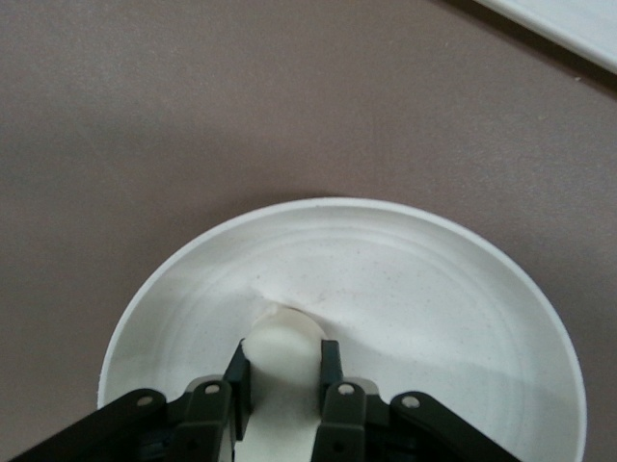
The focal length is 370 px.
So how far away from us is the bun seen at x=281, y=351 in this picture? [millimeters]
139 mm

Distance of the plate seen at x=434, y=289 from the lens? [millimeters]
160 mm

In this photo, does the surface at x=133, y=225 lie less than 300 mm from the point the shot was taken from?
yep

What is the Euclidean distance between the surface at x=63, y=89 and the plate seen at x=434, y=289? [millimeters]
179 mm

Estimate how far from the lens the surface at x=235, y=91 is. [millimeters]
154 mm

